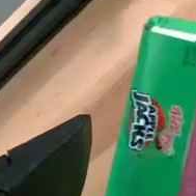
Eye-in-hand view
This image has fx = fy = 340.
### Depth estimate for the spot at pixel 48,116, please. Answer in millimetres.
About 282 mm.

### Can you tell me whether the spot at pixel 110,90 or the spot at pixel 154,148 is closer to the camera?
Pretty sure it's the spot at pixel 154,148.

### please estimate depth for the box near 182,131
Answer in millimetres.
127 mm or so.

